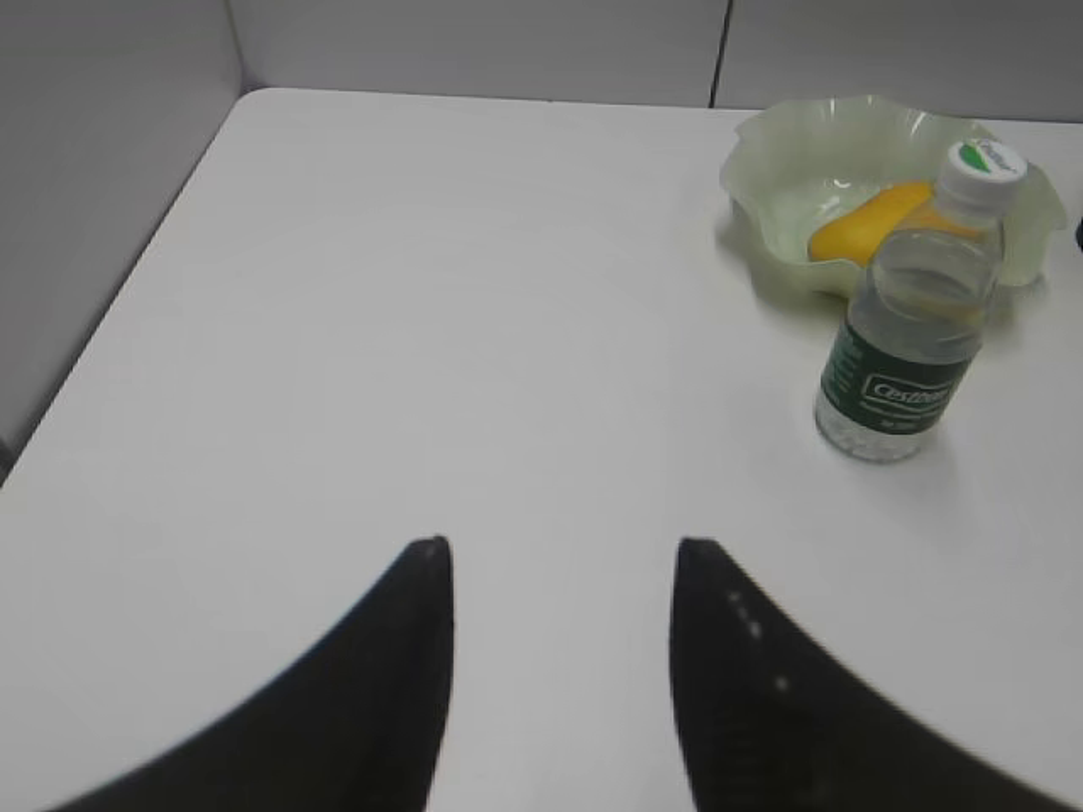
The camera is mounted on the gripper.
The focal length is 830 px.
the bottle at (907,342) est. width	56 millimeters
